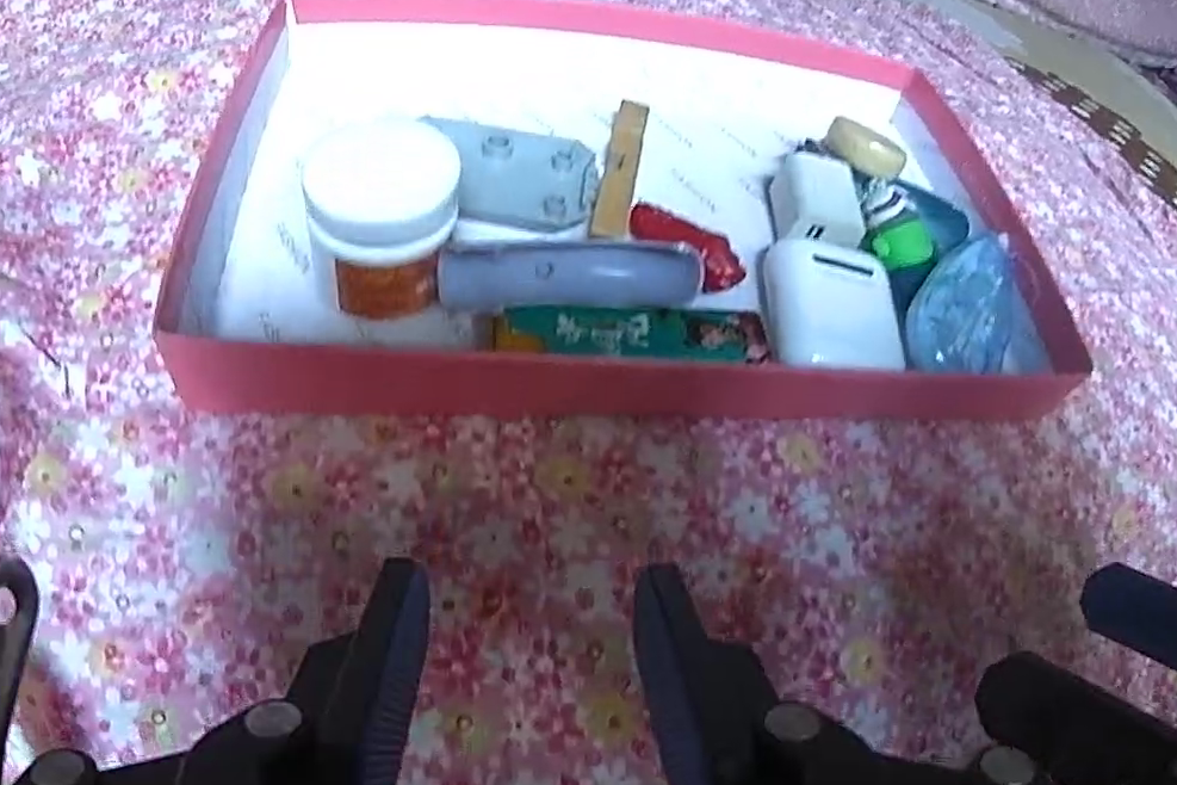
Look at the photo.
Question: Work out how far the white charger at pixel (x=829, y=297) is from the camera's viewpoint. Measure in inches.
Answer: 7.9

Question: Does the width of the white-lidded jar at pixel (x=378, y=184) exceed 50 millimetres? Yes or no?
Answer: No

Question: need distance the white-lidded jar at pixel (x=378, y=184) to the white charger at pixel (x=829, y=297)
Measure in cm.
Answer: 13.1

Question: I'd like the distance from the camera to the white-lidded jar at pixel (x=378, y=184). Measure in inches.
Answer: 6.8

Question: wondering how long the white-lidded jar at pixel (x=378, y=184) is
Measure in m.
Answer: 0.053

